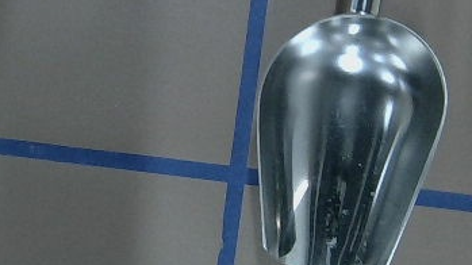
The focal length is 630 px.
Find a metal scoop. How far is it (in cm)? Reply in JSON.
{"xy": [353, 89], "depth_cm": 32.4}
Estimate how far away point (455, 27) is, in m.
0.365
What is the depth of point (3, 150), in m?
0.374
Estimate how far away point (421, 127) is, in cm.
32.3
